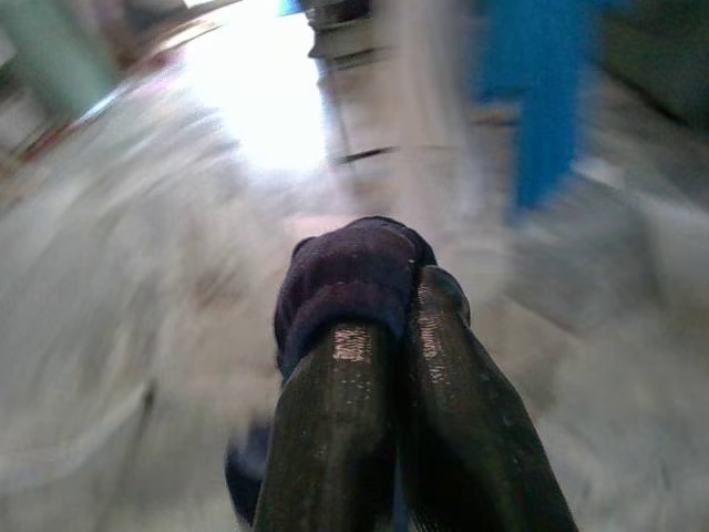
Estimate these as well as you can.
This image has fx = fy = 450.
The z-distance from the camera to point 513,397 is 6.3 centimeters.
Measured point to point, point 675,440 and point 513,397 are 94.3 centimeters apart.
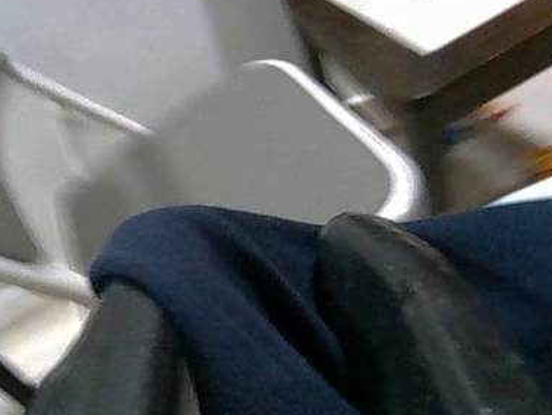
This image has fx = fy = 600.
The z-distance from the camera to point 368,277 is 8.0 centimeters.
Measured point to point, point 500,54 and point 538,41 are 4.9 centimeters apart.
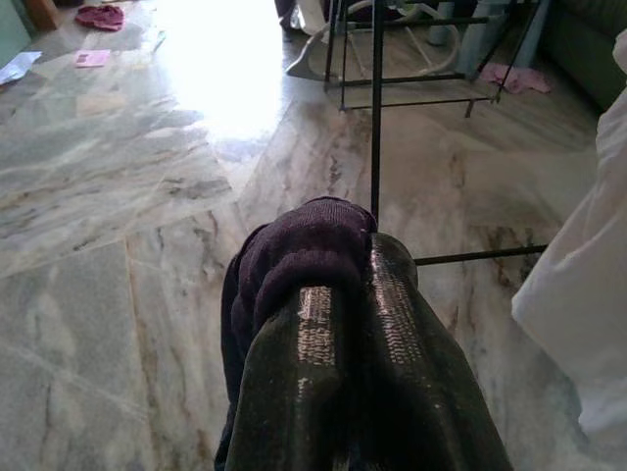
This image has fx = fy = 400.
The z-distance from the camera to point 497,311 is 89.0 centimeters.
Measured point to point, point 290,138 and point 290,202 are 26.8 centimeters apart.
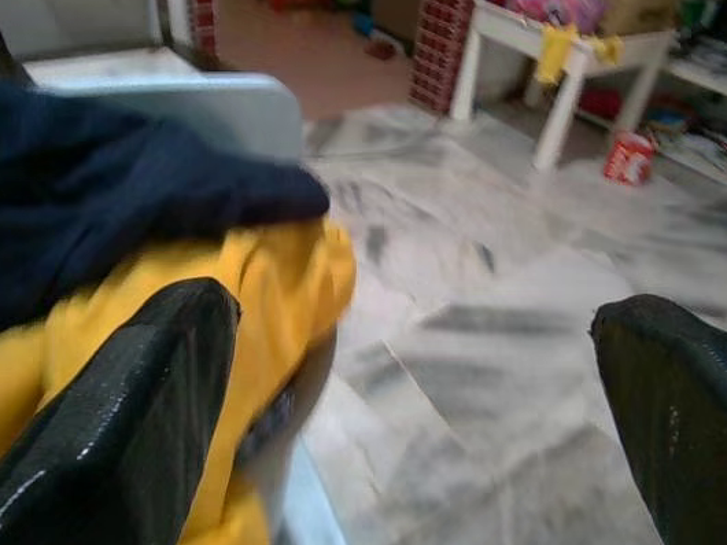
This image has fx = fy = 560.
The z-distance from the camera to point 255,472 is 25.5 centimeters.
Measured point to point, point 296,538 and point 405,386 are 54.8 centimeters apart.
